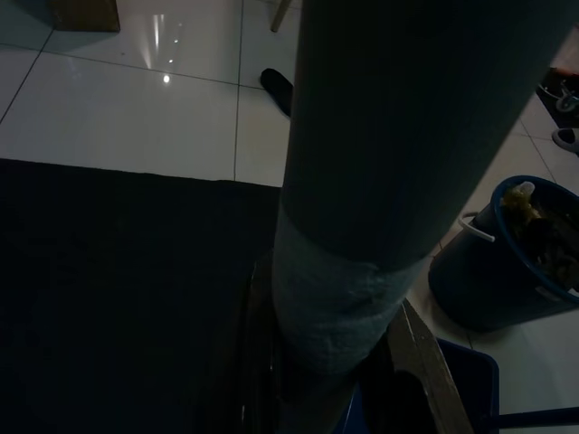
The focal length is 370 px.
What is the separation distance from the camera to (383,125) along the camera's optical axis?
57 mm

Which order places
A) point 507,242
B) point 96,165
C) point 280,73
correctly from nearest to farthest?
point 507,242 → point 96,165 → point 280,73

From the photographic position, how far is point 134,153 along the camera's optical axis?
81.9 centimetres

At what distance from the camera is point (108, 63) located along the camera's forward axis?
3.036 feet

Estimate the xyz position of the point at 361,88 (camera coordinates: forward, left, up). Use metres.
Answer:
(0.056, -0.010, 0.020)

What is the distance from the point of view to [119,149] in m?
0.814

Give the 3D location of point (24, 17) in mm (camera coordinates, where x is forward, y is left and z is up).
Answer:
(936, 702, 516)

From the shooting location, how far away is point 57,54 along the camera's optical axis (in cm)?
90.1

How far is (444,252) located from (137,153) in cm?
73.8

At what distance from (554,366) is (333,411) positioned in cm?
100.9

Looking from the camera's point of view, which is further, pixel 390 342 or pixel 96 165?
pixel 96 165

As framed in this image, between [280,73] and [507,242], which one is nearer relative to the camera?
[507,242]

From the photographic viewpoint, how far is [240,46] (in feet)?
3.590

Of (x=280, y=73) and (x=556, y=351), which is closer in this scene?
(x=556, y=351)

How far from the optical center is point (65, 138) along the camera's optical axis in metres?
0.798

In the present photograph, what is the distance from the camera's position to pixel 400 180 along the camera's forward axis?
62 millimetres

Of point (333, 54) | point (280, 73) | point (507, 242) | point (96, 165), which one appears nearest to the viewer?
point (333, 54)

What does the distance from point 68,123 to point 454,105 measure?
95.5 centimetres

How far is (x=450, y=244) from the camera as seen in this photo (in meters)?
0.839

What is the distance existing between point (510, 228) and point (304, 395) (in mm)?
738

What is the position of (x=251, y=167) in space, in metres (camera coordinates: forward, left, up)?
(0.879, 0.104, 0.117)

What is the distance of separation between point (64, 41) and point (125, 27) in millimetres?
162

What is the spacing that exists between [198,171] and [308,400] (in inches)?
31.64
